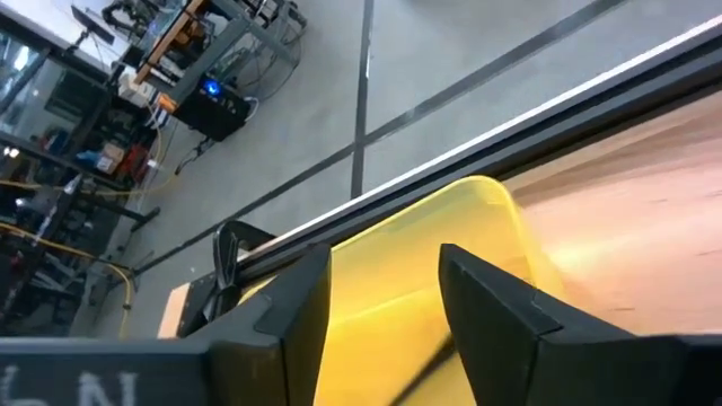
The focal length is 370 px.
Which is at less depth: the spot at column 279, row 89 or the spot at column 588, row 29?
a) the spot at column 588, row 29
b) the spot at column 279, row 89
a
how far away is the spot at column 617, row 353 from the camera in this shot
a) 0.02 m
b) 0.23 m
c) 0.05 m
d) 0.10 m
c
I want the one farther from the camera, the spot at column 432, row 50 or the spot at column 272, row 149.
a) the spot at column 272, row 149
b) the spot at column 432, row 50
a
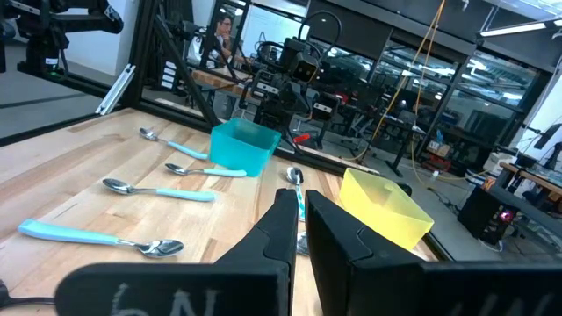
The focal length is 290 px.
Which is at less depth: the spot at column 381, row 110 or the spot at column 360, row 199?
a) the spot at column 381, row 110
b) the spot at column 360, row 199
b
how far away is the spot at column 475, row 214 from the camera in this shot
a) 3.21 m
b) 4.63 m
a
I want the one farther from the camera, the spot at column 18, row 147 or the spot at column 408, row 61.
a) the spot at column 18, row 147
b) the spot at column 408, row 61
b
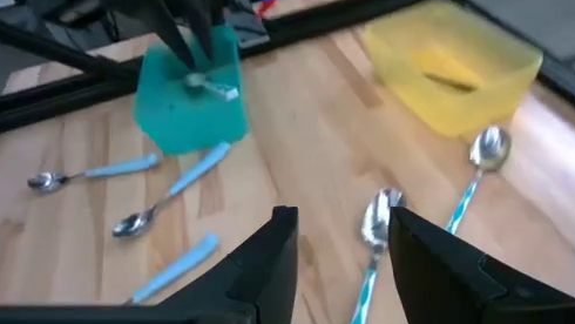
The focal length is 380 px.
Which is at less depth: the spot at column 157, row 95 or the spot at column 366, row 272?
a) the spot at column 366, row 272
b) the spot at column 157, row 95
a
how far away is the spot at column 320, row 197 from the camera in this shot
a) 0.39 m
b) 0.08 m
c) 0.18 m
a
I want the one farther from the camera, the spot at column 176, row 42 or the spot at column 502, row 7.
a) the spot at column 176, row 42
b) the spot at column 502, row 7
b
